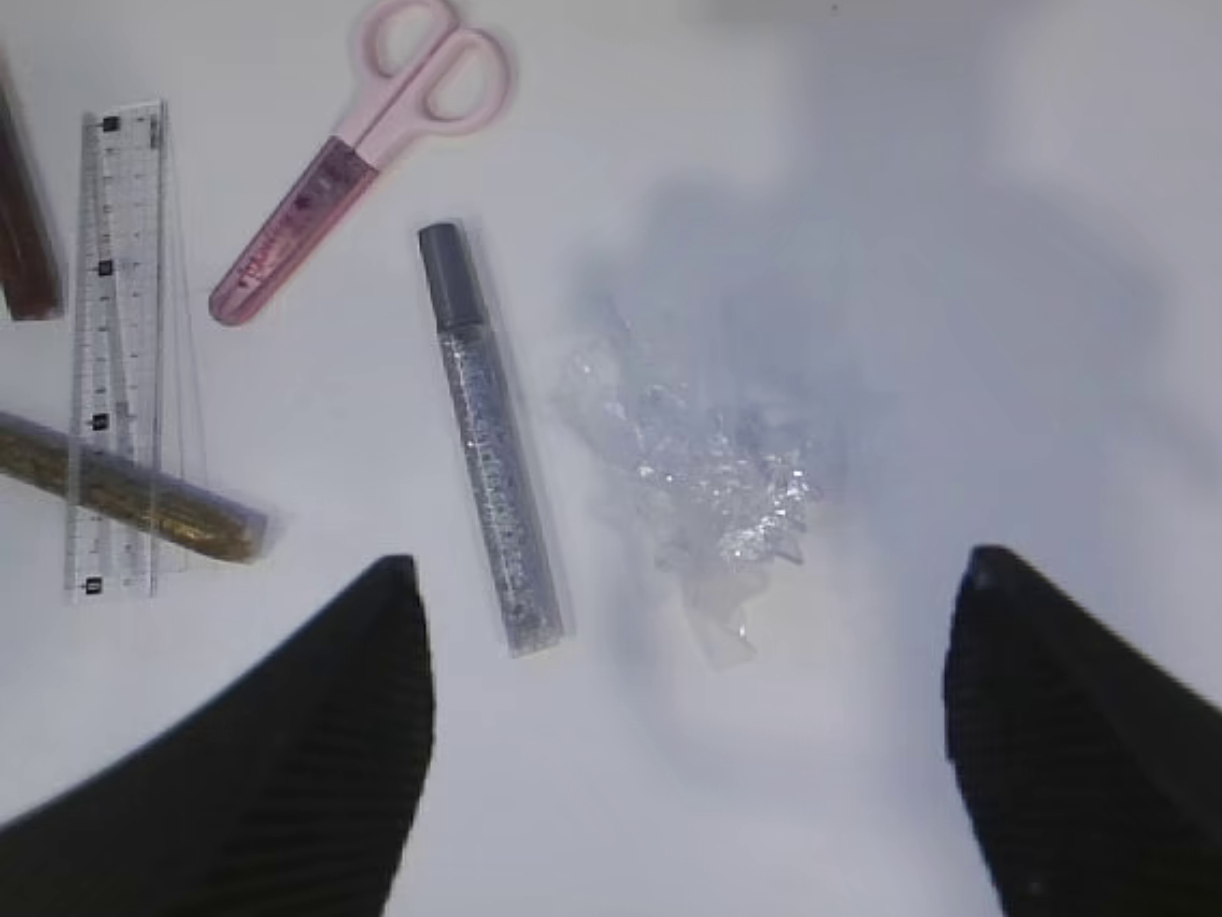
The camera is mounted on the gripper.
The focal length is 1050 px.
depth of the silver glue ... 311 millimetres
the silver glue end-to-end length ... 130 millimetres
breadth of the silver glue ... 17 millimetres
